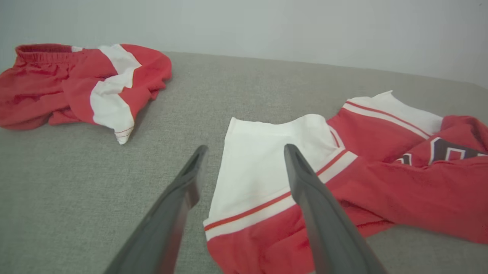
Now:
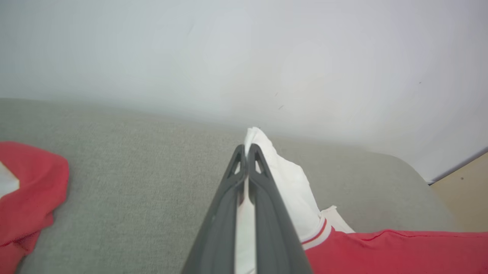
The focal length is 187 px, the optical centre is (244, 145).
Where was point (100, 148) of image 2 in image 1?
[184, 60]
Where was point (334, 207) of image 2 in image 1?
[390, 94]
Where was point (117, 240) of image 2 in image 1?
[206, 98]
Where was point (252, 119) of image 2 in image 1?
[300, 57]
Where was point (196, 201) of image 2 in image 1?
[259, 83]
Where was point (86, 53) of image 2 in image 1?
[162, 12]
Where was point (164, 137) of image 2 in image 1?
[228, 56]
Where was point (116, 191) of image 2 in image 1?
[200, 77]
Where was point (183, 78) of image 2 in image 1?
[235, 22]
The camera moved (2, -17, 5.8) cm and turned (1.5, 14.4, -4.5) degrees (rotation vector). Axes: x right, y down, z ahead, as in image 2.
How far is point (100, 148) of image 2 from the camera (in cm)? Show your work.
In image 1: (184, 60)
Lens distortion: small
Corrected for the turn = (184, 60) rotated by (-1.5, -14.4, 4.5) degrees = (135, 49)
Shift in y = 49 − 148 = -99 px
Pixels from centre = 49 − 145 = -96 px
Depth = (focal length × move down − pixels from centre × move ahead) ÷ shift = (187 × (-17) − (-96) × 5.8) ÷ (-99) = (-3179 − (-556.8)) ÷ (-99) = -2622.2 ÷ (-99) = 26.5 cm
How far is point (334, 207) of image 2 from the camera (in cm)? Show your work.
In image 1: (390, 94)
Lens distortion: small
Corrected for the turn = (390, 94) rotated by (-1.5, -14.4, 4.5) degrees = (328, 114)
Shift in y = 114 − 207 = -93 px
Pixels from centre = 114 − 145 = -31 px
Depth = (focal length × move down − pixels from centre × move ahead) ÷ shift = (187 × (-17) − (-31) × 5.8) ÷ (-93) = (-3179 − (-179.8)) ÷ (-93) = -2999.2 ÷ (-93) = 32.2 cm
